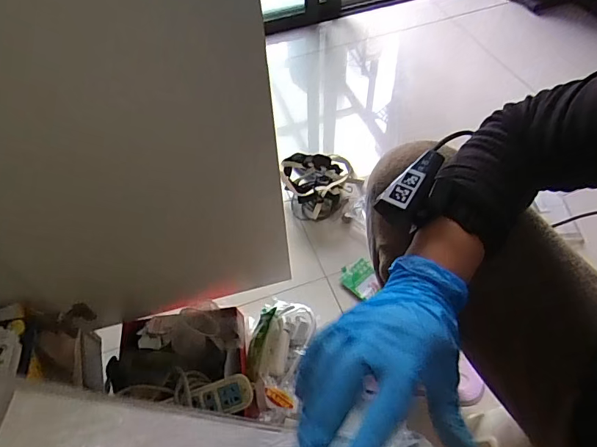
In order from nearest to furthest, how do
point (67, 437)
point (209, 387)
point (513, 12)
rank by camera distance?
point (67, 437), point (209, 387), point (513, 12)

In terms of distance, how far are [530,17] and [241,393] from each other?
1577 mm

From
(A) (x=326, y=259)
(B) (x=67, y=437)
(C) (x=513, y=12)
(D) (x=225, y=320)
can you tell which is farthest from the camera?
(C) (x=513, y=12)

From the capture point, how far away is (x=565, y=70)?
170.9 cm

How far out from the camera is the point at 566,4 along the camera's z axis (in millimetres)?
1466

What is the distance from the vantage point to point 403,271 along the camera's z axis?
1.133 feet

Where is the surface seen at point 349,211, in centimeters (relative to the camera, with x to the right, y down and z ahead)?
(12.2, -3.0, 102.3)

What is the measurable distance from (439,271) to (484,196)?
3.23 inches

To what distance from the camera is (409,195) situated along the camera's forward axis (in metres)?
0.35

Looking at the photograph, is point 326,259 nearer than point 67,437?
No

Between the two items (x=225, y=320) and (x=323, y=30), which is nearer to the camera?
(x=225, y=320)

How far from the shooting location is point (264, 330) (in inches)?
31.95

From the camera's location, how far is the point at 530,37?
62.35 inches

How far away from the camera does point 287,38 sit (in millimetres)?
1560

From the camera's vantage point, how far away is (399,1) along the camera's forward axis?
5.253ft

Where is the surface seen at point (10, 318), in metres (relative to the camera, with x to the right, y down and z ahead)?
(-0.433, 0.144, 0.633)

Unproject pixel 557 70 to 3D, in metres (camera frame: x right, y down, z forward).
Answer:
(1.036, -0.610, 1.715)

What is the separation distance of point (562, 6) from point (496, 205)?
4.996ft

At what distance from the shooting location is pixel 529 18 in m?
1.51

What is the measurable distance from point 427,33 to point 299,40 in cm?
47.3

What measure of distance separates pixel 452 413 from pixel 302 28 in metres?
1.54

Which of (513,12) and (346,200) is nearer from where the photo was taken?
(346,200)

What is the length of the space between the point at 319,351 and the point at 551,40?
1.77 meters
